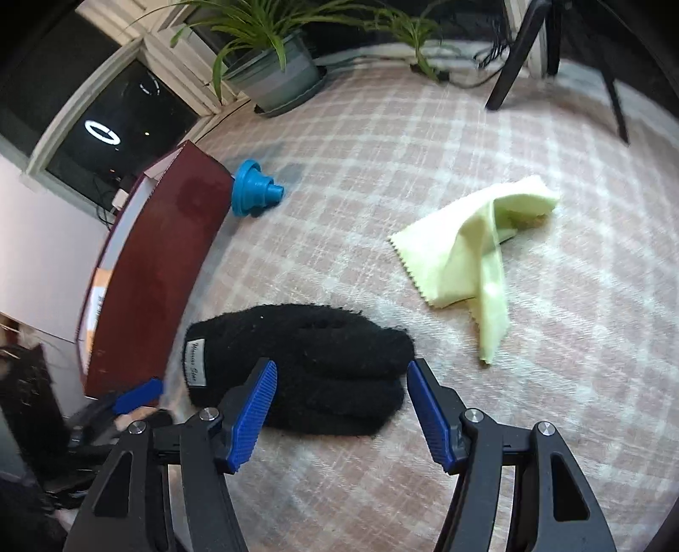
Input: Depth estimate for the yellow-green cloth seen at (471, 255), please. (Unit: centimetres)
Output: 13.5 cm
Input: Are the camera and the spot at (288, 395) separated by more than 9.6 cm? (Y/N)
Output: Y
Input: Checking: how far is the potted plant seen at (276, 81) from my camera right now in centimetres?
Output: 29.1 cm
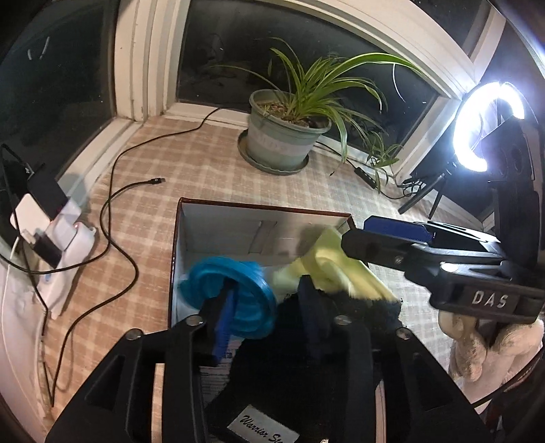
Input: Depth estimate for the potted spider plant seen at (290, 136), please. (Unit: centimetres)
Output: 31.6 cm
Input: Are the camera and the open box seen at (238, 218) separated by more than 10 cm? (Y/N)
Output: Y
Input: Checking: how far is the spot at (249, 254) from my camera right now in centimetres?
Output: 28.0 cm
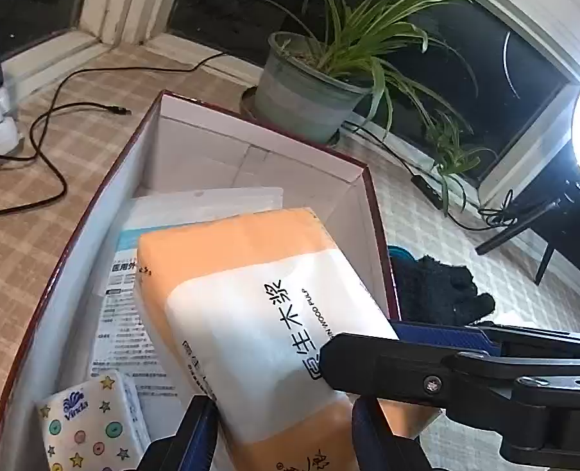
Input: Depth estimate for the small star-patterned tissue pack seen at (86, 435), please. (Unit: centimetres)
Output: 14.7 cm
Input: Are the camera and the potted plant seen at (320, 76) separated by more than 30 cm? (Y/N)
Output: Y
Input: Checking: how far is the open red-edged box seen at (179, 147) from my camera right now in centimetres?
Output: 32.8 cm
